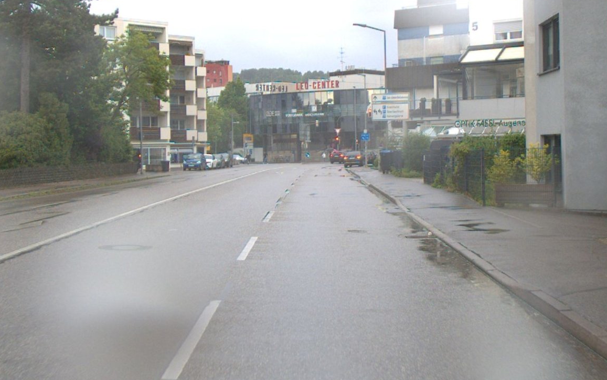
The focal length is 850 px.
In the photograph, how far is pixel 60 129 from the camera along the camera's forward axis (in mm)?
42550

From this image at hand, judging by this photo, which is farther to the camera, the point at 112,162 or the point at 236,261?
the point at 112,162

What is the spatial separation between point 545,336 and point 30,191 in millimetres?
29789

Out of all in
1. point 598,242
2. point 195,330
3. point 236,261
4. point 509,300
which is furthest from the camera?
point 598,242

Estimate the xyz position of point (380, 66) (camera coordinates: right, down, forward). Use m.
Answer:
(4.54, -6.97, 49.93)

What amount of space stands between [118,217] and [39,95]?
28438 millimetres

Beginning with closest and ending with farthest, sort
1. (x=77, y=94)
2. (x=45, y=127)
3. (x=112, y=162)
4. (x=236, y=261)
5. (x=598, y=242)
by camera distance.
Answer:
1. (x=236, y=261)
2. (x=598, y=242)
3. (x=45, y=127)
4. (x=77, y=94)
5. (x=112, y=162)

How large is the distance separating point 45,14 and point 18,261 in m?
30.5

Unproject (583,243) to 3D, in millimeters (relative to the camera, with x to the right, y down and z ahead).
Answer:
(4065, 741, 12303)

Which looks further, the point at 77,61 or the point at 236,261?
the point at 77,61

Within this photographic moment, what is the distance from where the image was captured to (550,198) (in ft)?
67.6

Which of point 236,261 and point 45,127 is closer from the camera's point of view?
point 236,261

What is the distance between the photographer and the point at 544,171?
20.8m

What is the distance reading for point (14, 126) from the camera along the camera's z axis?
39.6m

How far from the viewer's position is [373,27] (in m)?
49.9

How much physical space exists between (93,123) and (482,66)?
23.9 meters

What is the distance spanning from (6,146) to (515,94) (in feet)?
97.6

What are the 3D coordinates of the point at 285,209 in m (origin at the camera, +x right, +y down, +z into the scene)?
(-0.43, 0.45, 20.50)

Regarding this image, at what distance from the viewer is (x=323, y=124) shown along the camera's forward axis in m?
50.5

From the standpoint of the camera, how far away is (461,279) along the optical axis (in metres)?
9.89

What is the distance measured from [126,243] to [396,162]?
116 ft

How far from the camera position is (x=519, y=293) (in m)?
8.92

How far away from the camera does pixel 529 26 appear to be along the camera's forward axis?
80.1 ft
